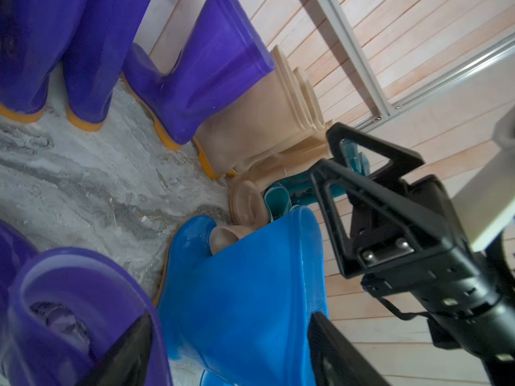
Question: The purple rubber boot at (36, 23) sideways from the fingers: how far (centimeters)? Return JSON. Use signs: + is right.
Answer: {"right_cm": -17.6}

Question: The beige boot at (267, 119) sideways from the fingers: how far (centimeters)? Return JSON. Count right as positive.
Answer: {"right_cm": 7.0}

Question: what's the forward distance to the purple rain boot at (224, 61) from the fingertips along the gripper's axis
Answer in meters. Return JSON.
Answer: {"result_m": 0.334}

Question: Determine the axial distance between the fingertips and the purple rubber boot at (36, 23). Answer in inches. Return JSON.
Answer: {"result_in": 7.2}

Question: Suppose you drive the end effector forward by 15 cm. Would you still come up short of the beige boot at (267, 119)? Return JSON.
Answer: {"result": true}

